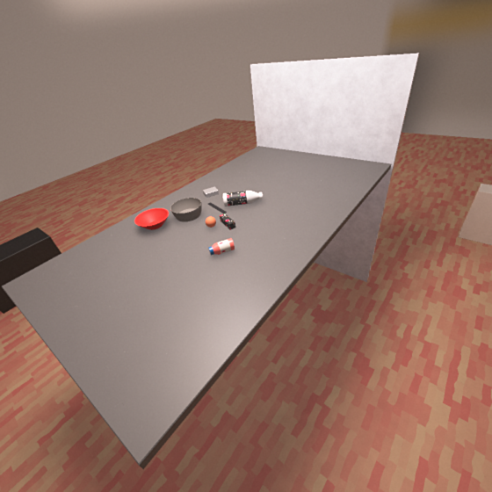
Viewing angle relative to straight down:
53 degrees
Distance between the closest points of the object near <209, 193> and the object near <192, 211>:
10.3 centimetres
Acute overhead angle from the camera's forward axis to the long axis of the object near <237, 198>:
87 degrees
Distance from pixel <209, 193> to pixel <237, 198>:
20.3 centimetres
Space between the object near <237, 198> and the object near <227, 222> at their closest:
9.4 centimetres
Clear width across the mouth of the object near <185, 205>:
13.9 centimetres
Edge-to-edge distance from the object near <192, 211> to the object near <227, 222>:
10.6 centimetres
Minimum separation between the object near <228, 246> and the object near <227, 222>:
10.6 centimetres
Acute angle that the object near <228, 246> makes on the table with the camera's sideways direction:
21 degrees
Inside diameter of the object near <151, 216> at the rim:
13.9 centimetres
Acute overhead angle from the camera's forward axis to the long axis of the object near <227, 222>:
27 degrees
